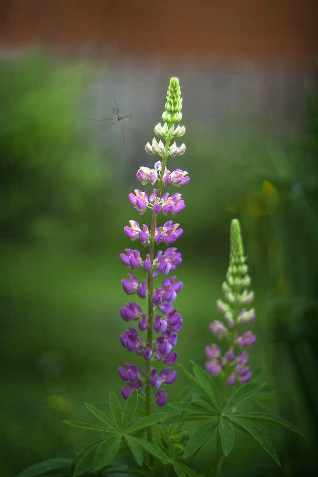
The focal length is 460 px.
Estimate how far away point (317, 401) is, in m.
0.65
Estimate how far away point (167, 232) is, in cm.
41.4
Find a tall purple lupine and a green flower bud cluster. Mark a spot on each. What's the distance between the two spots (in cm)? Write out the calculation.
Tall purple lupine: at (156, 264), depth ≈ 41.4 cm
Green flower bud cluster: at (173, 103), depth ≈ 39.3 cm
Difference in the image plane ≈ 13.8 cm
Depth difference = 41.4 − 39.3 = 2.1 cm
Total distance = √(difference in the image plane² + depth difference²) = √(13.8² + 2.1²) = 14.0 cm
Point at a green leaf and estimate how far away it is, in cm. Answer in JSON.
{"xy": [267, 419], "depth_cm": 43.7}
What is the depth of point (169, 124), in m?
0.40
